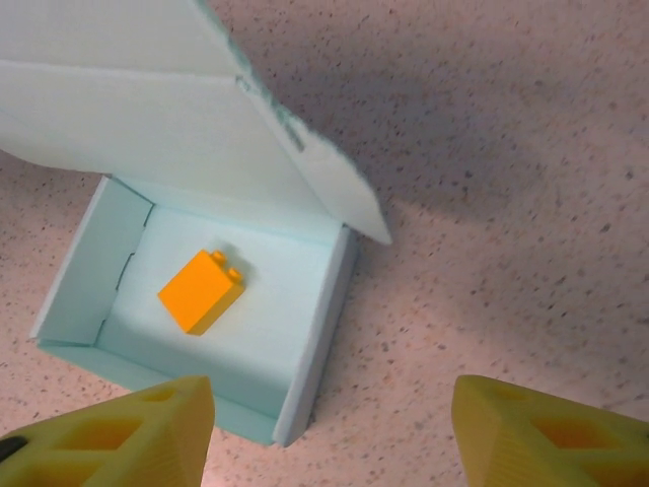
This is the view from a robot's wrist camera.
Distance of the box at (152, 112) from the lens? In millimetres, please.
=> 124 mm or so.
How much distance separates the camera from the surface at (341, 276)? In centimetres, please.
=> Depth: 19.0 cm.
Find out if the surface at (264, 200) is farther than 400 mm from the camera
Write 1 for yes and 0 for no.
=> 0
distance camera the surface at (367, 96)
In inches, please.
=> That's 10.0 in.
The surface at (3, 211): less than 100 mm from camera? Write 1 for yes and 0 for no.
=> 0
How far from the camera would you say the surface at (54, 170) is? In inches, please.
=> Roughly 12.0 in from the viewpoint.
